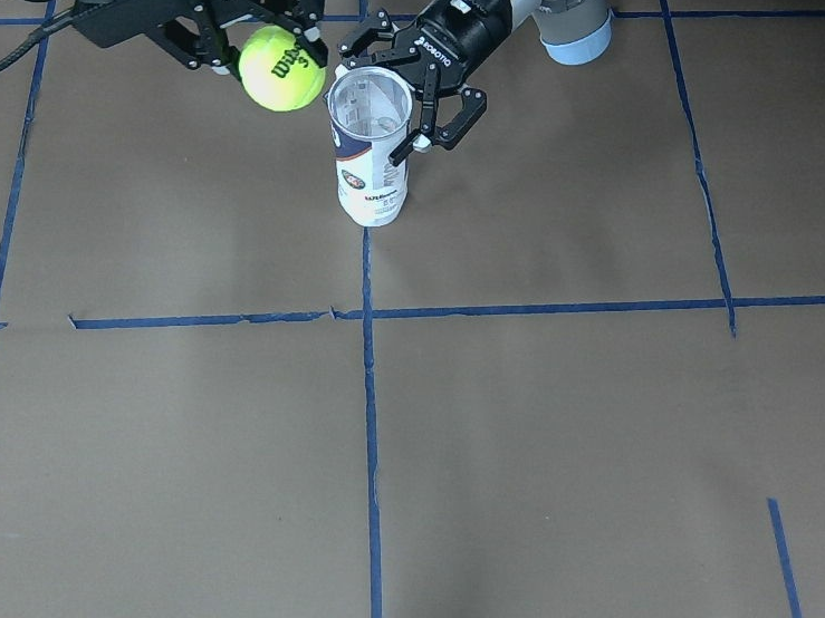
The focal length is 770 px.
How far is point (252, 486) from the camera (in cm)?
76.0
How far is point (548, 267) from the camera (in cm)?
86.9
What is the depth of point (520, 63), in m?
0.978
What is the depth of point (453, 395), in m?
0.805
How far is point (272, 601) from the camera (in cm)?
72.0
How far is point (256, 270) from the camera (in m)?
0.851
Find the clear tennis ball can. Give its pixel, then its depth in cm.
(370, 108), 77.2 cm
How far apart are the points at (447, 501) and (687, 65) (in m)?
0.621
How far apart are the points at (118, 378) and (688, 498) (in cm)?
59.1
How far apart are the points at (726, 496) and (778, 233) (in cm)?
31.1
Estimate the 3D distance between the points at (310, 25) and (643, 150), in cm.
49.5
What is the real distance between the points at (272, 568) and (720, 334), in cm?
52.5
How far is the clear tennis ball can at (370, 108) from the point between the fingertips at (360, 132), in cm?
6.0
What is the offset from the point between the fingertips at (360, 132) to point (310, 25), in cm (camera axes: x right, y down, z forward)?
-2.8, -6.8, -12.6
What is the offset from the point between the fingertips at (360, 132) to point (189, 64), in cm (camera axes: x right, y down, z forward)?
-12.6, -4.1, -11.0
